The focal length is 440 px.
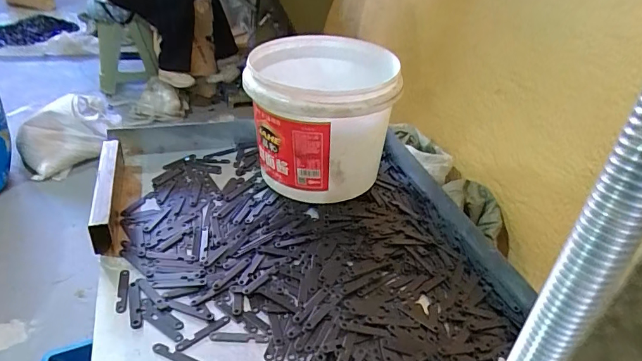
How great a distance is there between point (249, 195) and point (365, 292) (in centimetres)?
19.9

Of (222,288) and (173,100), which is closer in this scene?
(222,288)

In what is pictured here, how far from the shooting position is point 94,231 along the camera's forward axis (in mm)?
435

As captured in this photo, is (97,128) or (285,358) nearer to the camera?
(285,358)

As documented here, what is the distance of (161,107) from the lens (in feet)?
7.066

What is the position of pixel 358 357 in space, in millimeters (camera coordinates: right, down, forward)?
(32, 152, 376)

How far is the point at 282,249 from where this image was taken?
481mm

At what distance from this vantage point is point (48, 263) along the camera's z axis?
1.468 meters

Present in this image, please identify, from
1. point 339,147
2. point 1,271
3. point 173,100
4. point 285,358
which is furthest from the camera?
point 173,100

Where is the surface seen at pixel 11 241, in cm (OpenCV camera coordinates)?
(-107.5, 21.2, 151.6)

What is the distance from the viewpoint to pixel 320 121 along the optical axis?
470 millimetres

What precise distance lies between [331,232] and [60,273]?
1.296 metres

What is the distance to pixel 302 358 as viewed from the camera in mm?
378

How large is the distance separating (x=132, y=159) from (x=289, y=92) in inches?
10.39

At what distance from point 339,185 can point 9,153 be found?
5.665 feet

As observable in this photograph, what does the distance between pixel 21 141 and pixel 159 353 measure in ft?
6.081

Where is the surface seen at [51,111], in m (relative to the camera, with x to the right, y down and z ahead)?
(-1.131, -0.291, 1.835)

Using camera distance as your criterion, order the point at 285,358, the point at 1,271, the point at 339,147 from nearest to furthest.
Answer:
the point at 285,358
the point at 339,147
the point at 1,271

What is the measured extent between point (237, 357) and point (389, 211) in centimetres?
25.6

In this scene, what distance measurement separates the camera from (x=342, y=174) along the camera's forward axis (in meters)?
0.527

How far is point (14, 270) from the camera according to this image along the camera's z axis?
1.446 meters

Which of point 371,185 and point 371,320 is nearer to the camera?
point 371,320

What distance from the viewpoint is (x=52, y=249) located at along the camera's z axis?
1.508m
